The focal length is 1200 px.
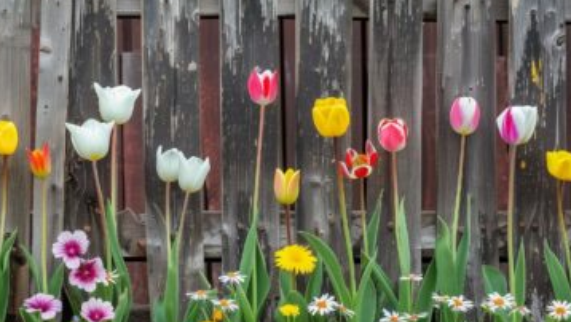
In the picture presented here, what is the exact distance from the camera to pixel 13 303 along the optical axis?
367 cm

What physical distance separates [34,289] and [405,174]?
1211 millimetres

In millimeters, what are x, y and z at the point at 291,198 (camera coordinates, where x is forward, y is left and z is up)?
(3515, -16, -110)

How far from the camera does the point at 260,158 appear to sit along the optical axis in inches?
146

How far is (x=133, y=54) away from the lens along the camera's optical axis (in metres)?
4.13

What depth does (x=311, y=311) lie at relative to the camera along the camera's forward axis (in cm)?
342

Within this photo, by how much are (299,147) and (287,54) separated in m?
1.40

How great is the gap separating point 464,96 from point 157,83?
3.17 ft

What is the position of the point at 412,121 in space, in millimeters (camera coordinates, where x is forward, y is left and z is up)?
(3794, -397, 123)

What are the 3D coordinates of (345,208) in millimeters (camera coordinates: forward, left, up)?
(3639, -180, -142)

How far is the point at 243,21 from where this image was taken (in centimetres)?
370

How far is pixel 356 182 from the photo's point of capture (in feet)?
16.0

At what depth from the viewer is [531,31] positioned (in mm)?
3838

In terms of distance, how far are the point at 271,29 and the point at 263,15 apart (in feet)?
0.17

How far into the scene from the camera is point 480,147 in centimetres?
381

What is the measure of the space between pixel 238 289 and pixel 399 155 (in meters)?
0.71

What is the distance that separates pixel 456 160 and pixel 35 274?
53.1 inches

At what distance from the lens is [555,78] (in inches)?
151
